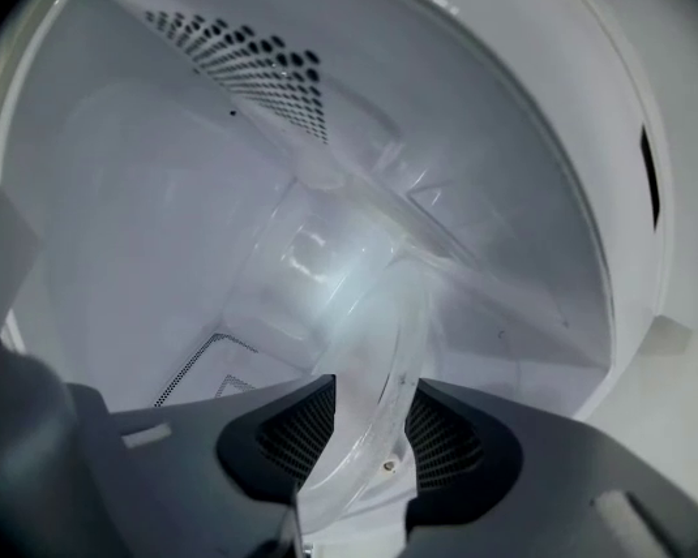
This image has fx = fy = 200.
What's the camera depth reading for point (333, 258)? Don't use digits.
Thirty centimetres.
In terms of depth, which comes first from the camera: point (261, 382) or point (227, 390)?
Point (227, 390).
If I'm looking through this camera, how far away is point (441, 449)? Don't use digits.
Six centimetres.
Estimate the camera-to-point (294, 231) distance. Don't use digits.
Twenty-eight centimetres.
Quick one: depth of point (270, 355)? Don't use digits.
Thirty-two centimetres.
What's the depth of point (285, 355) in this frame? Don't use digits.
Thirty-three centimetres.
